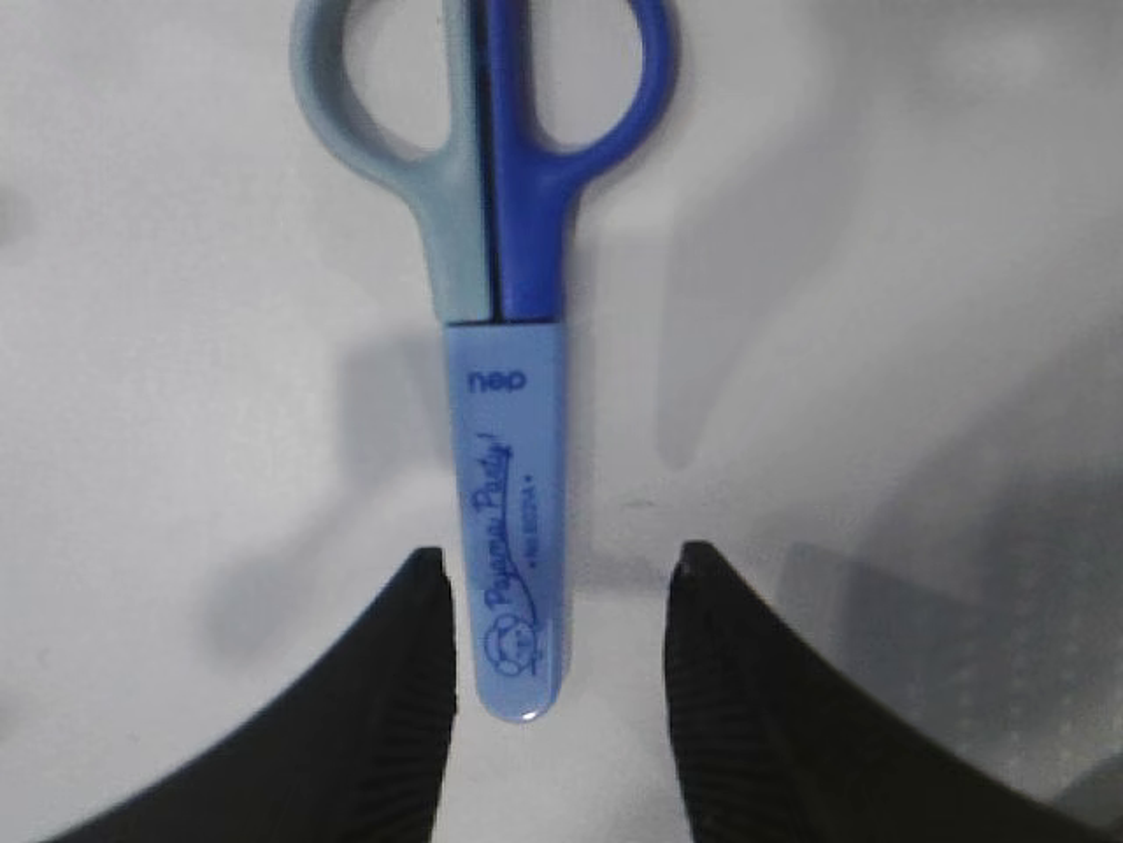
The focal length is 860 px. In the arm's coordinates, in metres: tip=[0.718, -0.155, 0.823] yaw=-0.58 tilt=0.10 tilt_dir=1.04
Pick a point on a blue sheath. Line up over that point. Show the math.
Blue sheath: at (504, 367)
Where the gripper would land: (555, 514)
Offset right in the image ≈ -0.009 m
Offset up in the image ≈ 0.024 m
Image right, in the arm's axes = (cos(yaw), sin(yaw)) = (cos(-0.58), sin(-0.58)) = (0.836, -0.548)
Image up, in the arm's axes = (-sin(yaw), cos(yaw)) = (0.548, 0.836)
Move = offset right × image right + offset up × image up = -0.009 × (0.836, -0.548) + 0.024 × (0.548, 0.836) = (0.006, 0.025) m
Goal = tip + move = (0.718, -0.155) + (0.006, 0.025) = (0.724, -0.130) m
Length of the move = √(0.006² + 0.025²) = 0.026 m
Lined up to begin with (within 0.02 m)? 0.026 ≥ 0.02, so no
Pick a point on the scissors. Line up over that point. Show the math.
Scissors: at (488, 197)
Where the gripper would land: (555, 514)
Offset right in the image ≈ -0.011 m
Offset up in the image ≈ 0.049 m
Image right, in the arm's axes = (cos(yaw), sin(yaw)) = (cos(-0.58), sin(-0.58)) = (0.836, -0.548)
Image up, in the arm's axes = (-sin(yaw), cos(yaw)) = (0.548, 0.836)
Move = offset right × image right + offset up × image up = -0.011 × (0.836, -0.548) + 0.049 × (0.548, 0.836) = (0.018, 0.047) m
Goal = tip + move = (0.718, -0.155) + (0.018, 0.047) = (0.736, -0.108) m
Length of the move = √(0.018² + 0.047²) = 0.050 m
Lined up to begin with (within 0.02 m)? 0.050 ≥ 0.02, so no
